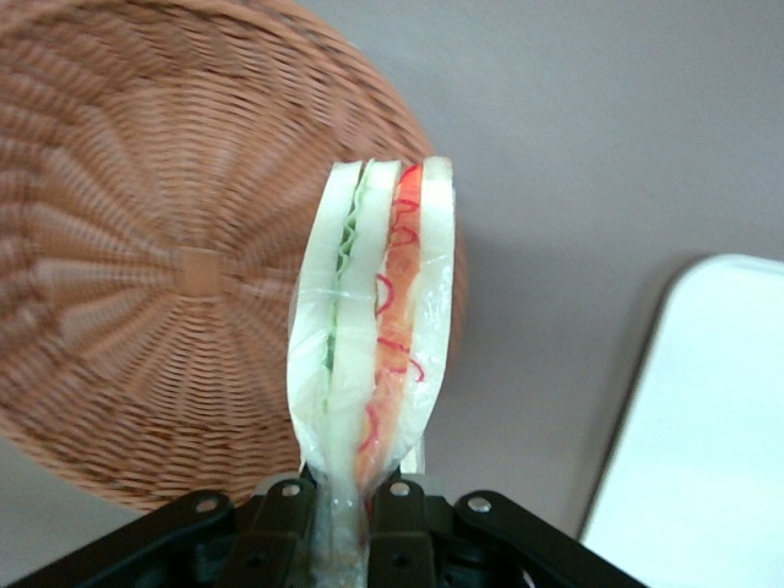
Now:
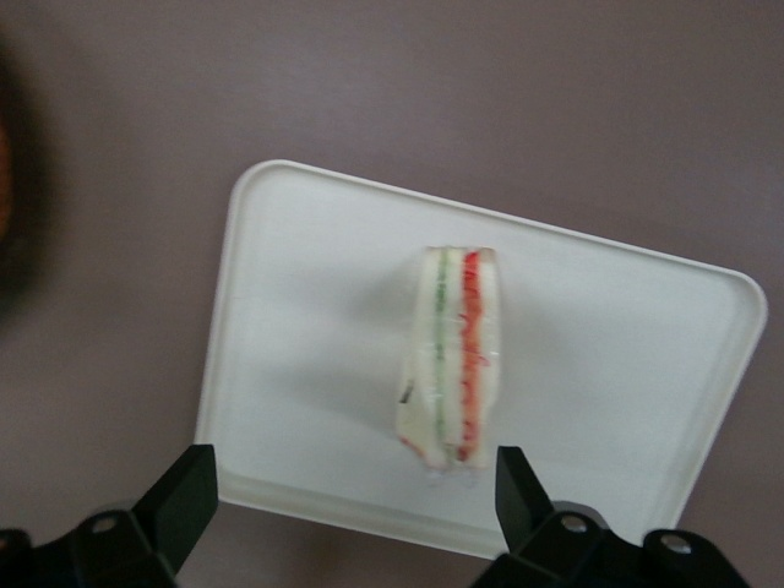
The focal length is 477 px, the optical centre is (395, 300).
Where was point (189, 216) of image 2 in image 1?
[600, 313]
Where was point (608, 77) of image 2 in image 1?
out of view
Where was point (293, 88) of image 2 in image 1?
[744, 170]
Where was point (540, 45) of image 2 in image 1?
out of view
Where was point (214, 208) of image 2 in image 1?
[630, 304]
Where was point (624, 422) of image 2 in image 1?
out of view
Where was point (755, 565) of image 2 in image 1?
out of view
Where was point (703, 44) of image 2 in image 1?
out of view
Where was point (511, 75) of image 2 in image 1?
out of view
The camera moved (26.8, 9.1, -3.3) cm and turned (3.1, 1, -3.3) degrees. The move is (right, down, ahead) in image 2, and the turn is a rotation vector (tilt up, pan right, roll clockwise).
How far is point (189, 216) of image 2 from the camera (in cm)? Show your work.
Same point in image 1: (600, 313)
Lens distortion: small
Corrected for the turn = (600, 313) rotated by (-3.1, -1, 3.3) degrees = (589, 350)
Shift in x = 589 - 189 = 400 px
Pixels from centre = 589 - 395 = 194 px
Depth = (focal length * move right - pixels from centre * move ahead) / shift = (477 * 26.8 - 194 * (-3.3)) / 400 = (12783.6 - (-640.2)) / 400 = 13423.8 / 400 = 33.6 cm
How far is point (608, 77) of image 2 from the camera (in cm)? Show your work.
Same point in image 1: out of view, so can't triangulate
Depth ~ 30.6 cm
